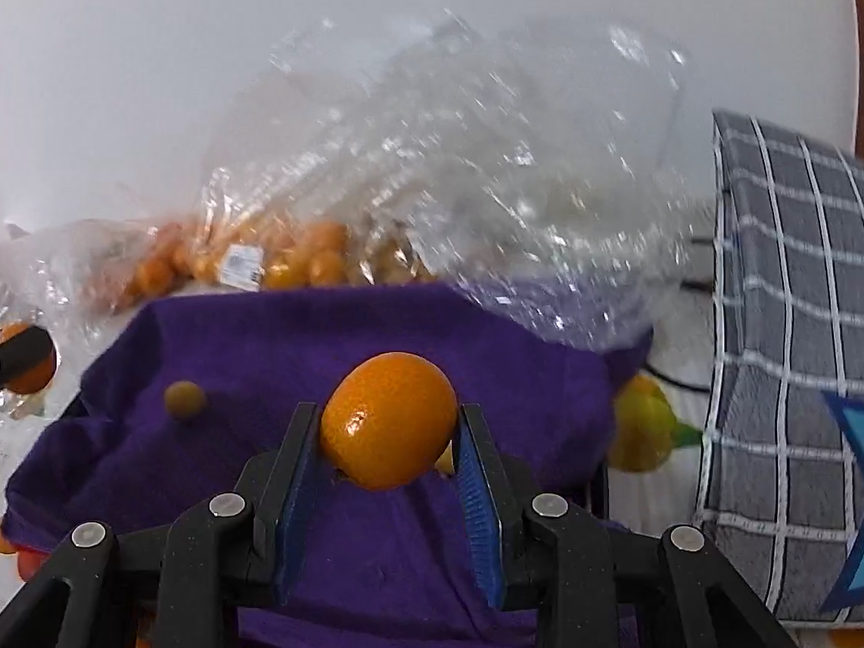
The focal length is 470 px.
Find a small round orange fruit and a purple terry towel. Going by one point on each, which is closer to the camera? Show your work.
Small round orange fruit: at (389, 419), depth ~ 10.4 cm
Purple terry towel: at (385, 608), depth ~ 16.1 cm
Compare the depths: 10.4 < 16.1
Closer to the camera: small round orange fruit
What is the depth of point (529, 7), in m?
0.325
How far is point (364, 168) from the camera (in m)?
0.374
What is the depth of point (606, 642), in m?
0.044
